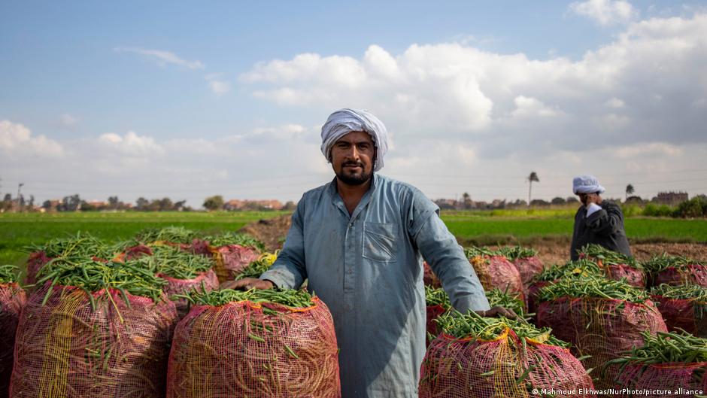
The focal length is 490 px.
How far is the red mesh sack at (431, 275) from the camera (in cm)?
637.1
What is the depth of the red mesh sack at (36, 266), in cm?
503.5
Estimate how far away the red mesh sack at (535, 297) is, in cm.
530.7
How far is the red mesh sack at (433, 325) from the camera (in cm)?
447.3
